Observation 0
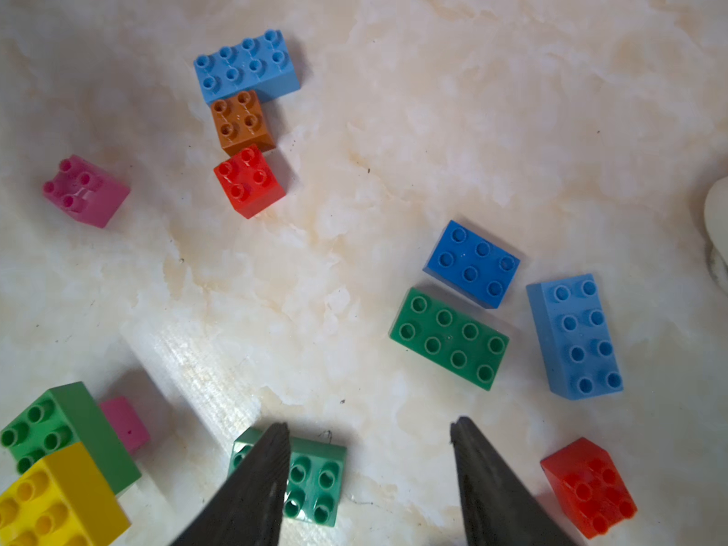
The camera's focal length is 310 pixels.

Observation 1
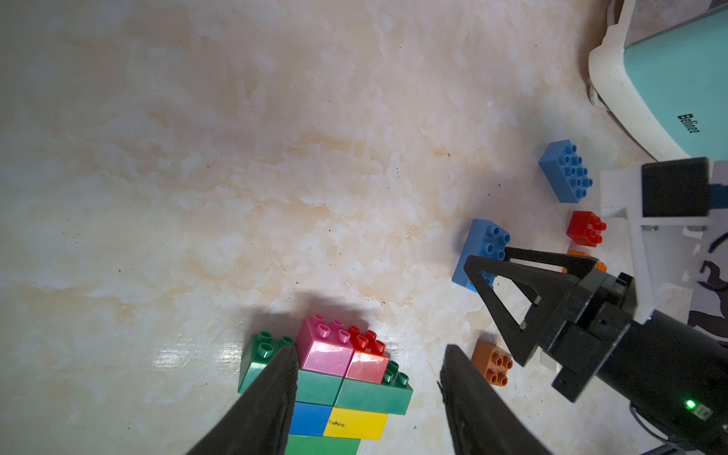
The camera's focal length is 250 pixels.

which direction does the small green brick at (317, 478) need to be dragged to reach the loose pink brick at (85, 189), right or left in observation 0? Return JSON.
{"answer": "left"}
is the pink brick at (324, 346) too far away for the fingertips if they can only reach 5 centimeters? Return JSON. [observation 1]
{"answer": true}
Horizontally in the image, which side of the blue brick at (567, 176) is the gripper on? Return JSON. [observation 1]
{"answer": "left"}
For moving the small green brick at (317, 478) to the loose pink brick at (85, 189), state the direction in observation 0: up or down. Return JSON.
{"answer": "up"}
